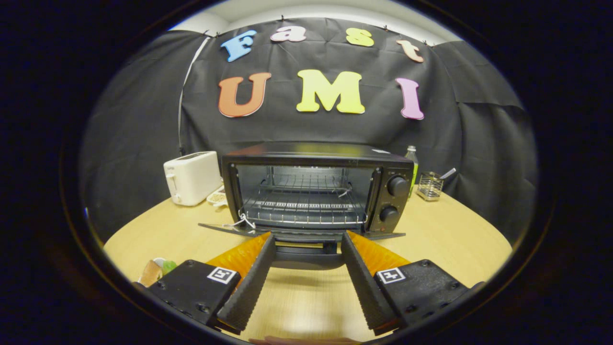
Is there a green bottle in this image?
Yes
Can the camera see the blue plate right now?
No
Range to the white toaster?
37.6 centimeters
